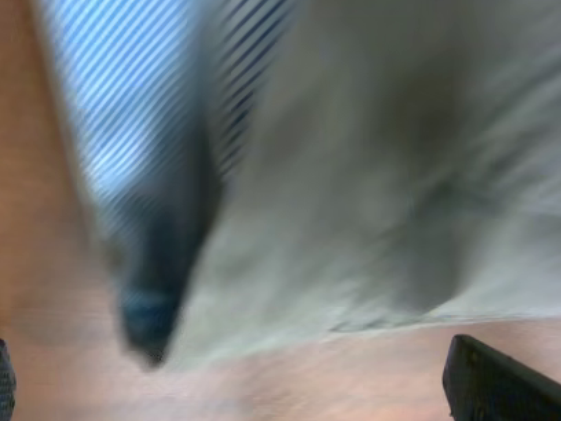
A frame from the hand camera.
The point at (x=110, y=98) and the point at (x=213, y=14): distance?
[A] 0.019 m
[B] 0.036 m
A
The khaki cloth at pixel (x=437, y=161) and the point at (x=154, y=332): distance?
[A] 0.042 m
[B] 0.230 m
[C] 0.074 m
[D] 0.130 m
C
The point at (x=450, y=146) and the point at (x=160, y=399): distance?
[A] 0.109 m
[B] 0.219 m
A
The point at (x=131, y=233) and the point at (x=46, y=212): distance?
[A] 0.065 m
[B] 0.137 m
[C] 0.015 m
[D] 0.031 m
C
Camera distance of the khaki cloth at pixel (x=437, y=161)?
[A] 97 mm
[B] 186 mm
A
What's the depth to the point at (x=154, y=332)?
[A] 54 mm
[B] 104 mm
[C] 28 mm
B
